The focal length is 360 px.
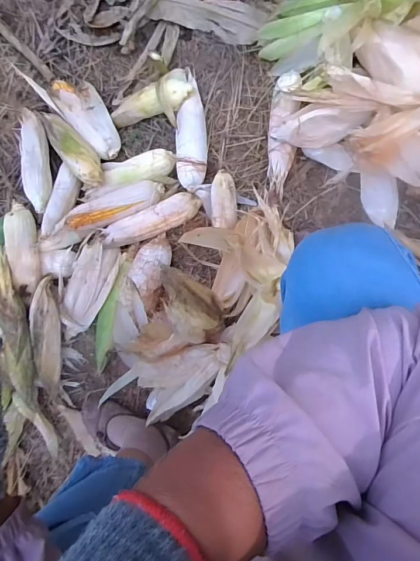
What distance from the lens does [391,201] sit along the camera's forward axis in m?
0.708

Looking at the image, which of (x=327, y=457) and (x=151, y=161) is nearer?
(x=327, y=457)

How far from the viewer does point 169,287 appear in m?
0.639

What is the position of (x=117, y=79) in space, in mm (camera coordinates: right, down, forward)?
(-227, -496, 893)

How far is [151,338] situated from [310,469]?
0.582 meters

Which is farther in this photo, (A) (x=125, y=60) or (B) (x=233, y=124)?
(A) (x=125, y=60)

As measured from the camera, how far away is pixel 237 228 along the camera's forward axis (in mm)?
733

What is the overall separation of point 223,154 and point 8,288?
0.552 metres

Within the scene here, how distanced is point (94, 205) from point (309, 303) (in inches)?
23.25

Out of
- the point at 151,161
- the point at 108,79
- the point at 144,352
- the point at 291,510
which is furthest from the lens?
the point at 108,79

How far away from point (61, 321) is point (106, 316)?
0.342ft

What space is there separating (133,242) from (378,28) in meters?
0.627

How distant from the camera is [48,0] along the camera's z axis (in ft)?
3.169

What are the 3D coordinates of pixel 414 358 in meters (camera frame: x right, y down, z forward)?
(0.111, 0.042, 0.196)

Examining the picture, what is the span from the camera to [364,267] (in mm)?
292

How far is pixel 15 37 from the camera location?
3.149 feet

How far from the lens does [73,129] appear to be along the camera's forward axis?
2.747 feet

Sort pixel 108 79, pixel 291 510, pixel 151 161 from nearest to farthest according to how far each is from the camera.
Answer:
pixel 291 510
pixel 151 161
pixel 108 79

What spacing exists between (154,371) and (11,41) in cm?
93.4

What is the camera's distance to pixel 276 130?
2.415 feet

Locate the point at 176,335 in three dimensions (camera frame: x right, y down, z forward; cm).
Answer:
(-6.2, 10.2, 67.6)

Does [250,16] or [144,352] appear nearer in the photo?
[144,352]

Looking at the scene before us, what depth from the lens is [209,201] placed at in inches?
31.68
